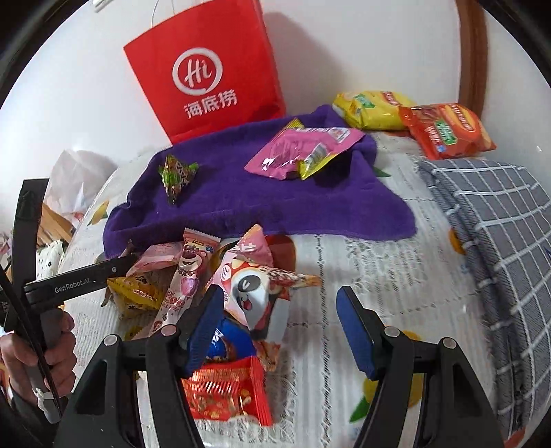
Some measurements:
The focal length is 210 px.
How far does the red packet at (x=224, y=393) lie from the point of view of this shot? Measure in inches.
Measured from the camera, the red packet at (x=224, y=393) is 4.3 inches away.
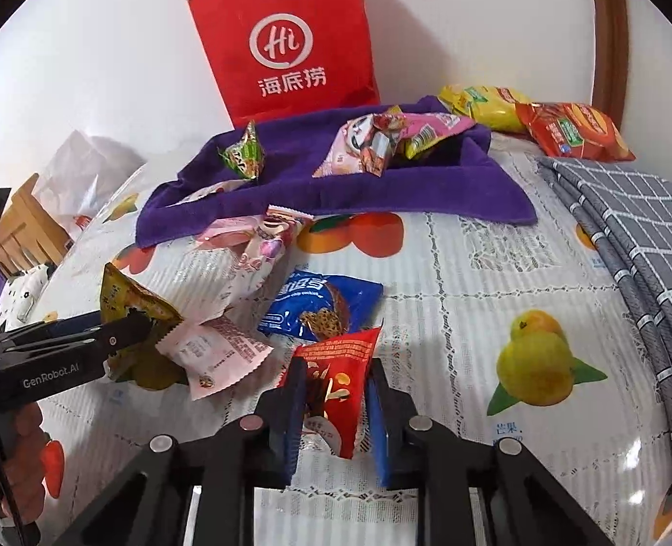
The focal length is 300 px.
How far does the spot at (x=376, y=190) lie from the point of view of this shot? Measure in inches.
Measured from the camera, the spot at (x=376, y=190) is 9.1 inches away.
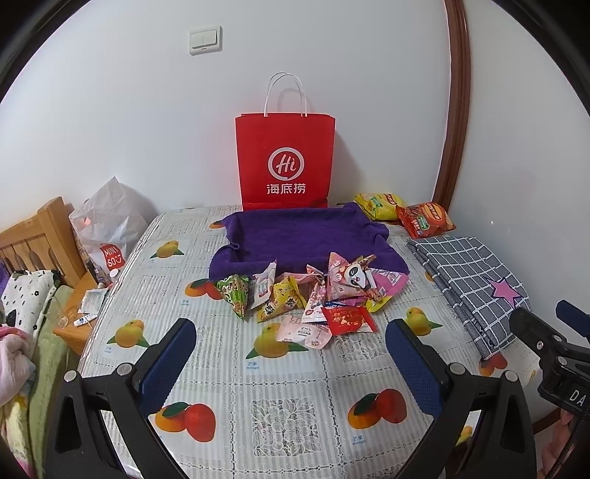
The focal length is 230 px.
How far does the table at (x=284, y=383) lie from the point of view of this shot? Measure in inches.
Measured from the camera, the table at (x=284, y=383) is 10.3 inches away.
